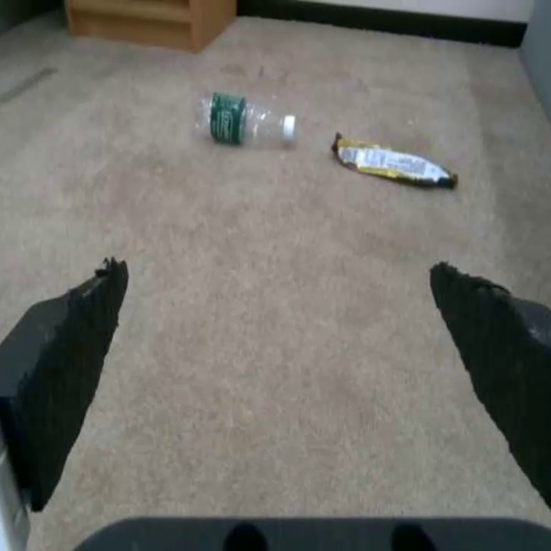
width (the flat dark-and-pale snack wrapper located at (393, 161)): 5 cm
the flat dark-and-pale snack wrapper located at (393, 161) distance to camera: 60 cm
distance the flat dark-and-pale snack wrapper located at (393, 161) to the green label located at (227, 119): 28 cm
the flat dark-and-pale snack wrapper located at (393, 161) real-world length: 20 cm
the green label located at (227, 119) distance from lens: 64 cm
